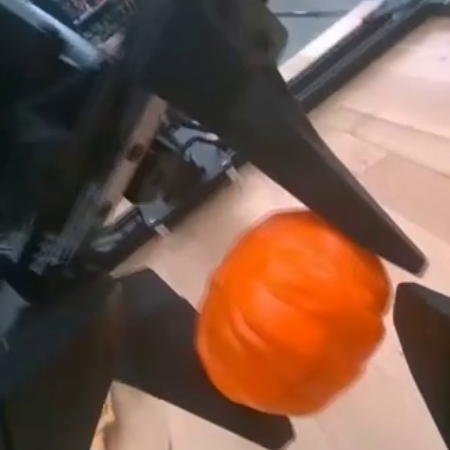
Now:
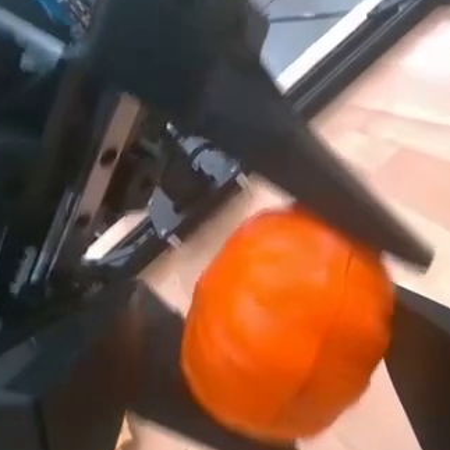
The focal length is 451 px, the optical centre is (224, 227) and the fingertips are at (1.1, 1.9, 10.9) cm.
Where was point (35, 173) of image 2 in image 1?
[68, 164]
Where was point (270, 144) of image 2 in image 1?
[291, 148]
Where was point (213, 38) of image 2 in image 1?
[247, 53]
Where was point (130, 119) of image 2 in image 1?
[156, 118]
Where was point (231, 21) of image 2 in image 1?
[259, 37]
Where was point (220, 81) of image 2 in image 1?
[251, 92]
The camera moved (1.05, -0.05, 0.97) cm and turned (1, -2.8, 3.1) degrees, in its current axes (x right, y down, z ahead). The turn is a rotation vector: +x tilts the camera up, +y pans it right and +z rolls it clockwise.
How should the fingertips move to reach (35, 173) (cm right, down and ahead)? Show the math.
Same point in image 1: (68, 164)
Lens distortion: small
Without the rotation = (68, 164) rotated by (-1, 2.8, -3.1) degrees = (90, 181)
Parallax in x = 90 - 35 = 55 px
Pixels from centre = 90 - 224 = -134 px
Depth = (focal length * move right - pixels from centre * move ahead) / parallax = (451 * 1.05 - (-134) * 0.97) / 55 = (473.55 - (-129.98)) / 55 = 603.53 / 55 = 11.0 cm
Right of the camera = (x - centre x) * depth / focal length = (35 - 224) * 11.0 / 451 = -4.6 cm
Down from the camera = (y - centre y) * depth / focal length = (173 - 227) * 11.0 / 451 = -1.3 cm
From the fingertips = (right, down, depth) - fingertips = (-4.6, -1.3, 11.0) - (1.1, 1.9, 10.9) = (-5.7, -3.2, 0.1) cm
Between the fingers? no
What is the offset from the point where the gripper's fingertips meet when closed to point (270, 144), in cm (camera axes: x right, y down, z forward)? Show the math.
Same point in image 1: (291, 148)
Lens distortion: small
Without the rotation = (291, 148) rotated by (-1, 2.8, -3.1) degrees = (309, 151)
Parallax in x = 309 - 270 = 39 px
Pixels from centre = 309 - 224 = 85 px
Depth = (focal length * move right - pixels from centre * move ahead) / parallax = (451 * 1.05 - 85 * 0.97) / 39 = (473.55 - 82.45) / 39 = 391.1 / 39 = 10.0 cm
Right of the camera = (x - centre x) * depth / focal length = (270 - 224) * 10.0 / 451 = 1.0 cm
Down from the camera = (y - centre y) * depth / focal length = (144 - 227) * 10.0 / 451 = -1.8 cm
From the fingertips = (right, down, depth) - fingertips = (1.0, -1.8, 10.0) - (1.1, 1.9, 10.9) = (-0.1, -3.7, -0.9) cm
Between the fingers? no
